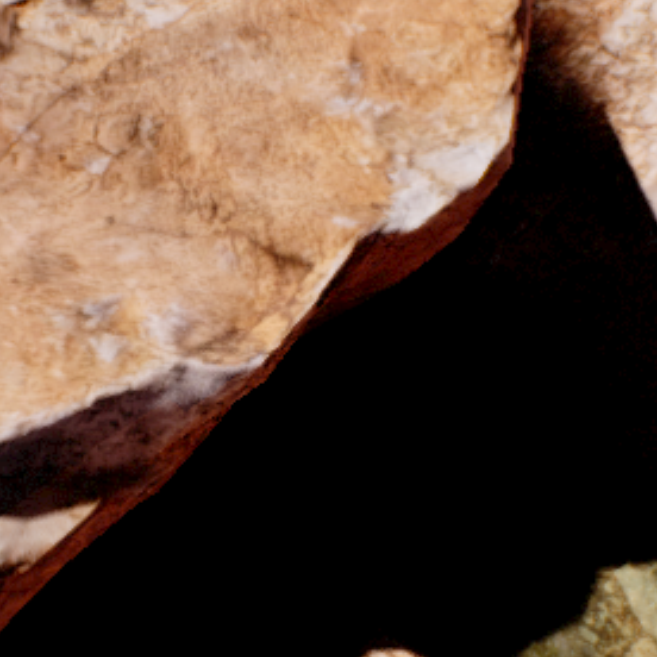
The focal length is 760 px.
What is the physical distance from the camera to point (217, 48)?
2110cm

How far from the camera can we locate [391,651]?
54.2 feet

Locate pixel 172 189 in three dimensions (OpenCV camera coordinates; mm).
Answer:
(-3910, -3326, 18353)

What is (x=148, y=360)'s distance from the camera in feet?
46.0

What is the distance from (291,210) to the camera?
17.0 m

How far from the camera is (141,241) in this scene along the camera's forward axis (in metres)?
16.8

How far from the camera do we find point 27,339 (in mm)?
13401

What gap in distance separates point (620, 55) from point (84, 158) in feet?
79.1

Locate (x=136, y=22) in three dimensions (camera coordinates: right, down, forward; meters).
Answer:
(-5.60, -8.60, 21.68)

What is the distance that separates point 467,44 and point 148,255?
10303 mm

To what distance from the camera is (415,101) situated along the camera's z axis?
2014 centimetres

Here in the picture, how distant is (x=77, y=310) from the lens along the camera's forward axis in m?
14.2

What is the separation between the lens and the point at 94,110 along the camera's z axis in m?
19.6

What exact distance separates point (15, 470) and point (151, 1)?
52.6 ft

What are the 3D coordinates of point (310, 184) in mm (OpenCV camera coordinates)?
(-577, -3239, 17856)

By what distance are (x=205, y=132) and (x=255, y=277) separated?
503 centimetres
